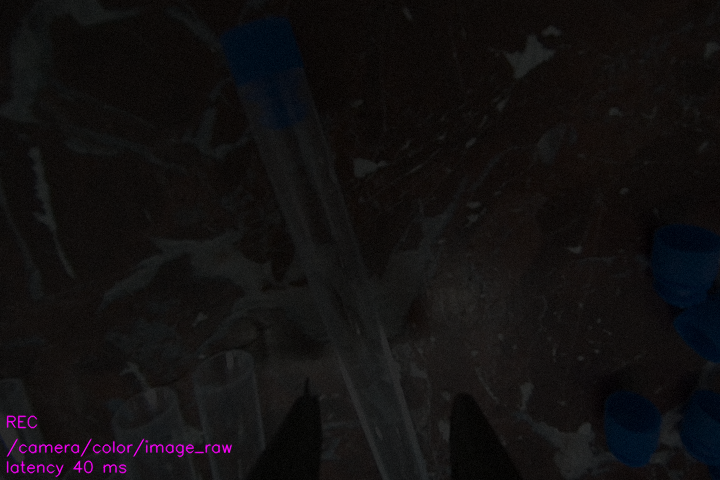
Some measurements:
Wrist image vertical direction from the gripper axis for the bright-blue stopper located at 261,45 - up
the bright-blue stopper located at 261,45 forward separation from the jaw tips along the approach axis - 20 millimeters
